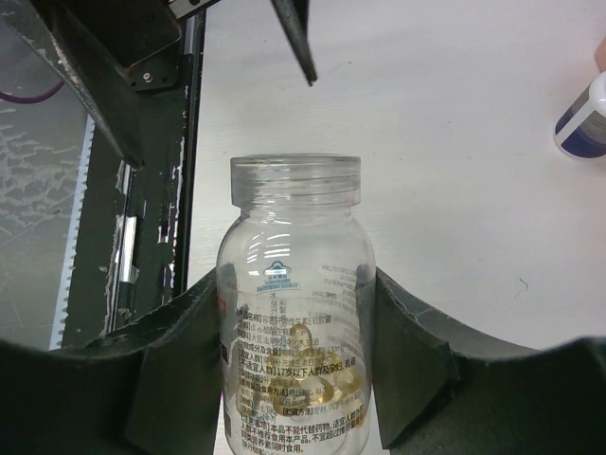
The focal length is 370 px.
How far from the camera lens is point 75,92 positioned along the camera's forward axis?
0.517ft

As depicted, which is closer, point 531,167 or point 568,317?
point 568,317

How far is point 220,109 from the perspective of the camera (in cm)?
41.7

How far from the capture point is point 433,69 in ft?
1.265

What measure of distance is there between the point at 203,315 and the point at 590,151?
36.5 centimetres

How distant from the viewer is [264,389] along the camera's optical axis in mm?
100

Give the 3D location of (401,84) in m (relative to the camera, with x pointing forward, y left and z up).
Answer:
(0.387, -0.104, 0.151)

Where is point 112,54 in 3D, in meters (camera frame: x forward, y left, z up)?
(0.199, 0.104, 0.095)

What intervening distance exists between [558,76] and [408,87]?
143 mm

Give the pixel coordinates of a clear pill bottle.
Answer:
(294, 313)

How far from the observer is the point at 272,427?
101 mm

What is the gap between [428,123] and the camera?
0.368m

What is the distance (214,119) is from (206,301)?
349 millimetres

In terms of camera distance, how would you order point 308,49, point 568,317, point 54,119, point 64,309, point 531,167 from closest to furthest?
point 308,49, point 568,317, point 531,167, point 64,309, point 54,119

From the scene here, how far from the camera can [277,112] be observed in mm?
402

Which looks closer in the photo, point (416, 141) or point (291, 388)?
point (291, 388)

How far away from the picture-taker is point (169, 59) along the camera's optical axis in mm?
437

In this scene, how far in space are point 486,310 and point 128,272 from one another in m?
0.338
